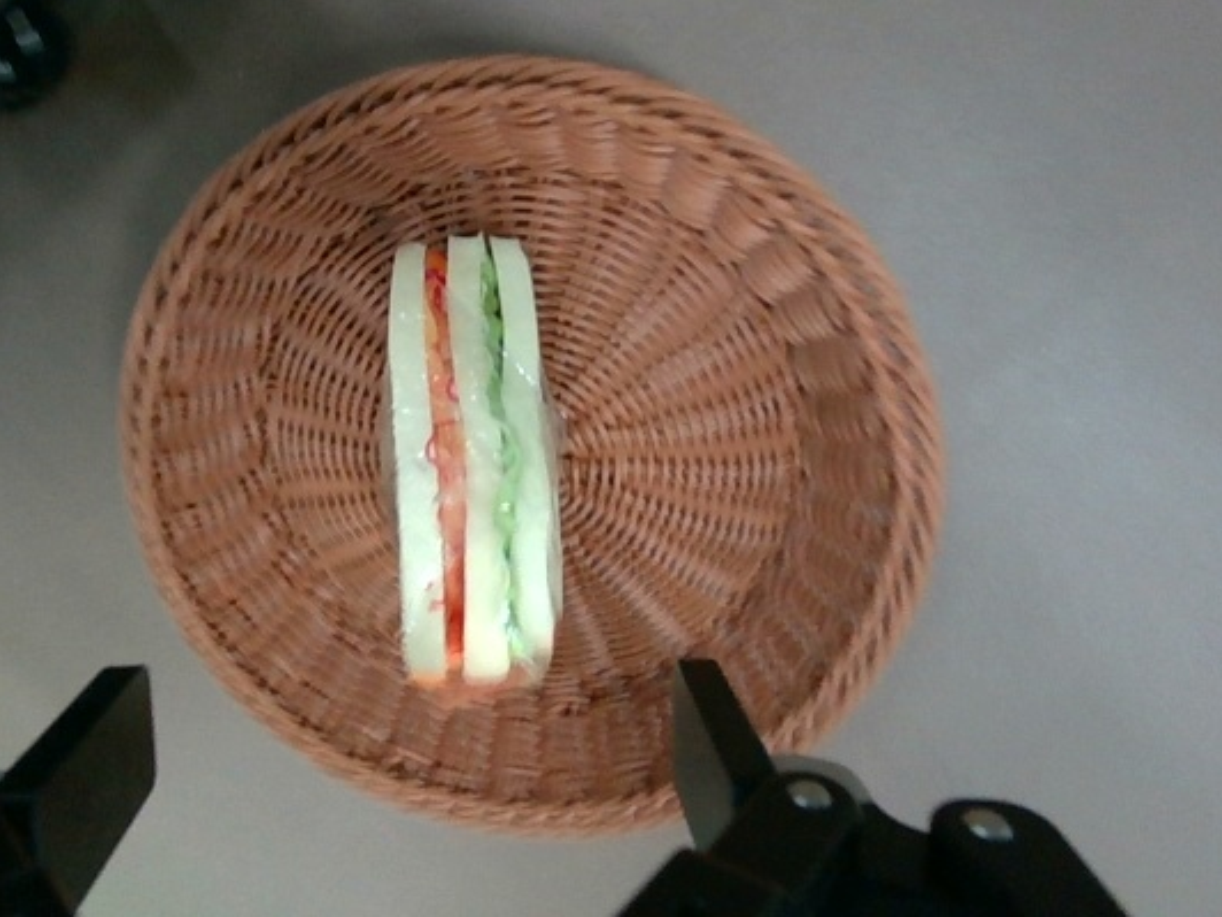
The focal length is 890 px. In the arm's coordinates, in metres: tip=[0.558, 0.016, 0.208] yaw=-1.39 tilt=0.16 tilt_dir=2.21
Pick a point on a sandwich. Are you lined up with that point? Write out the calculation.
Sandwich: at (467, 492)
Where the gripper would land: (552, 448)
Error right in the picture ~ -0.025 m
Error up in the picture ~ -0.010 m
Picture right, in the arm's axes = (cos(yaw), sin(yaw)) = (cos(-1.39), sin(-1.39)) = (0.180, -0.984)
Picture up, in the arm's axes = (-sin(yaw), cos(yaw)) = (0.984, 0.180)
Move = error right * picture right + error up * picture up = -0.025 * (0.180, -0.984) + (-0.010) * (0.984, 0.180) = (-0.014, 0.023) m
Target = tip + move = (0.558, 0.016) + (-0.014, 0.023) = (0.544, 0.039) m
Distance to move = sqrt((-0.014)**2 + 0.023**2) = 0.027 m
Lined up (within 0.02 m)? 0.027 >= 0.02, so no
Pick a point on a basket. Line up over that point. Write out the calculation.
Basket: at (759, 276)
Where the gripper would land: (552, 448)
Error right in the picture ~ 0.068 m
Error up in the picture ~ 0.048 m
Picture right, in the arm's axes = (cos(yaw), sin(yaw)) = (cos(-1.39), sin(-1.39)) = (0.180, -0.984)
Picture up, in the arm's axes = (-sin(yaw), cos(yaw)) = (0.984, 0.180)
Move = error right * picture right + error up * picture up = 0.068 * (0.180, -0.984) + 0.048 * (0.984, 0.180) = (0.059, -0.058) m
Target = tip + move = (0.558, 0.016) + (0.059, -0.058) = (0.617, -0.042) m
Distance to move = sqrt(0.059**2 + (-0.058)**2) = 0.083 m
Already lined up (within 0.02 m)? 0.083 >= 0.02, so no
